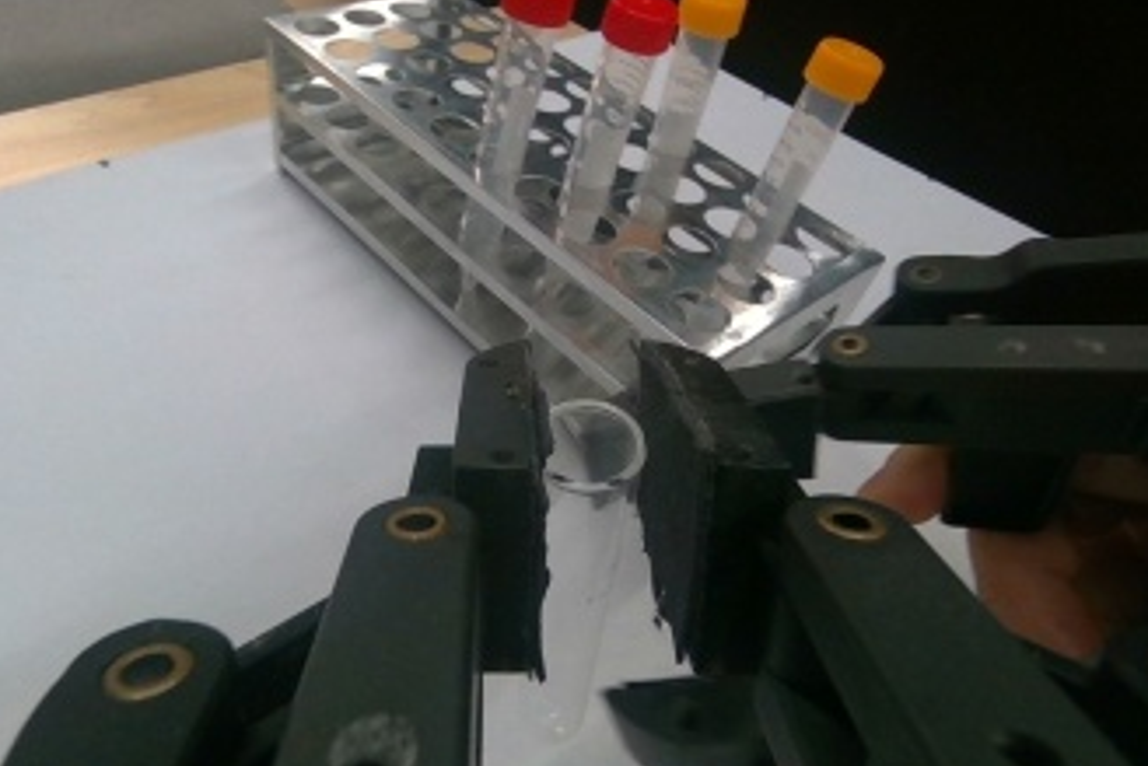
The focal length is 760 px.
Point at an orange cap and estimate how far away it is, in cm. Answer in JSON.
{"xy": [845, 68], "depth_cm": 22.8}
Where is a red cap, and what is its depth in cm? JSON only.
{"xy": [638, 26], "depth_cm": 21.4}
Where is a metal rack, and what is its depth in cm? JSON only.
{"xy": [379, 64], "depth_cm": 30.4}
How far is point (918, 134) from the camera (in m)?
0.981
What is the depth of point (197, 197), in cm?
34.5
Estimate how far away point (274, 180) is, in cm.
36.4
